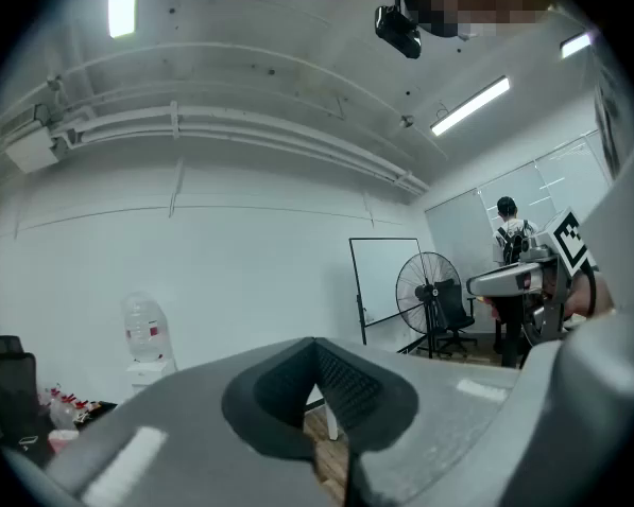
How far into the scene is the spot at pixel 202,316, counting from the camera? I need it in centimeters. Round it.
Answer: 105 centimeters.
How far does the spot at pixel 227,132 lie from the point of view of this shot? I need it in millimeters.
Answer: 1122 millimeters.
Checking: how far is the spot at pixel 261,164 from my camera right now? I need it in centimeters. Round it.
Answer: 167 centimeters.
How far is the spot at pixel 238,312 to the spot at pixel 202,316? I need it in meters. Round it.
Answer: 0.30 meters.
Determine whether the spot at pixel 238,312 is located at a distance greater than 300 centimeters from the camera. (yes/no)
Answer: No.
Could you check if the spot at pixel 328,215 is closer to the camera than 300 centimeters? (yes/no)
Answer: Yes.
